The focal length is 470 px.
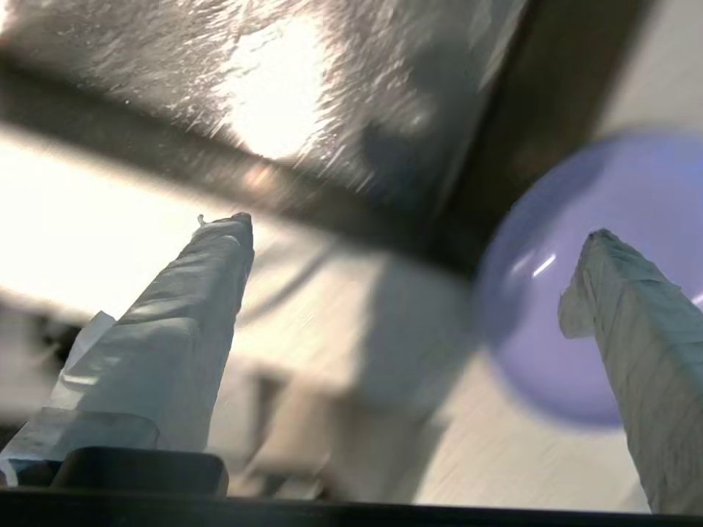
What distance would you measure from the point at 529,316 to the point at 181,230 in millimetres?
236

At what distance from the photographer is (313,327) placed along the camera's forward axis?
1.057 ft

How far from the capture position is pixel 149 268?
0.999ft

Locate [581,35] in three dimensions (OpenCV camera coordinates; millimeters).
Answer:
(169, -167, 339)

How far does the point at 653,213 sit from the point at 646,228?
0.035 feet

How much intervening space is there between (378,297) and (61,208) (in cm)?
20.4

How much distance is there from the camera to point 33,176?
287 mm

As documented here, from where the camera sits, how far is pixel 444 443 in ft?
1.131

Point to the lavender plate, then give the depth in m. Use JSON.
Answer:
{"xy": [670, 191], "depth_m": 0.302}

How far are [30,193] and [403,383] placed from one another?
26.4 cm

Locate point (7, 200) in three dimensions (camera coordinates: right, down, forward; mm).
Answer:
(-203, -37, 289)

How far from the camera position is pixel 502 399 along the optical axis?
13.34 inches

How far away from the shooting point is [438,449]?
346 mm

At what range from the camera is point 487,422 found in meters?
0.342

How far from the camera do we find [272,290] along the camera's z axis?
1.035 feet

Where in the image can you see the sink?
(268, 72)
